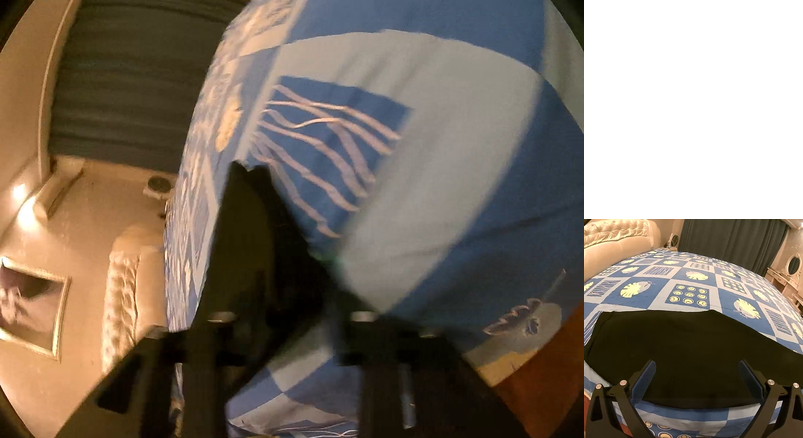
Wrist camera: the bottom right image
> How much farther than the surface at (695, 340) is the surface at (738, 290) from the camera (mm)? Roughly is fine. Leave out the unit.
291
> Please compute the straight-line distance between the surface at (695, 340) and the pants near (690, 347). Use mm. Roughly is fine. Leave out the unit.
19
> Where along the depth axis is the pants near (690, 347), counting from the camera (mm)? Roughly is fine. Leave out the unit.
197
